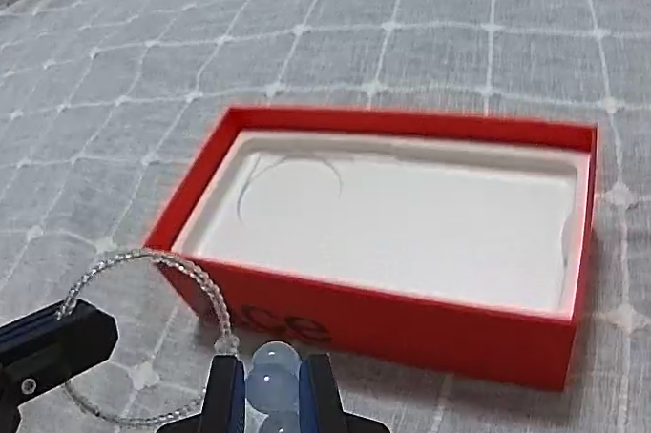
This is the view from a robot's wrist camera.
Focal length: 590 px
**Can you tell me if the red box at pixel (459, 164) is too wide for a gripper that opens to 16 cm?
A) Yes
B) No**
B)

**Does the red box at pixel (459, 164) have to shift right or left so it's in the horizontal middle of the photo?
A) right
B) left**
B)

